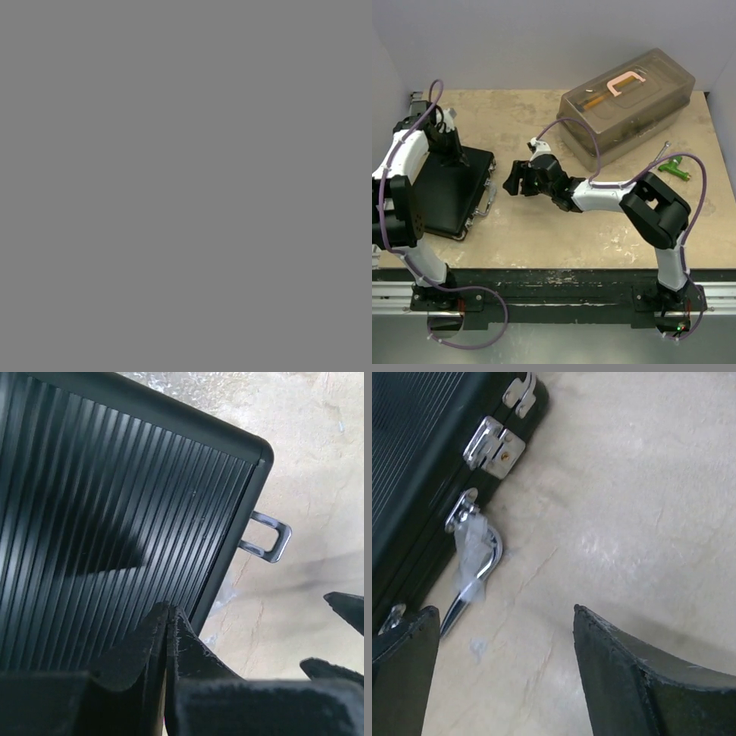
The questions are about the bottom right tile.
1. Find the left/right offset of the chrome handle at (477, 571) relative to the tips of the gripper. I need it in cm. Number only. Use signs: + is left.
+2.0
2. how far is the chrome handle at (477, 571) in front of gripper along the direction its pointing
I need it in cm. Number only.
6.9
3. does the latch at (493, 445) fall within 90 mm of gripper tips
No.
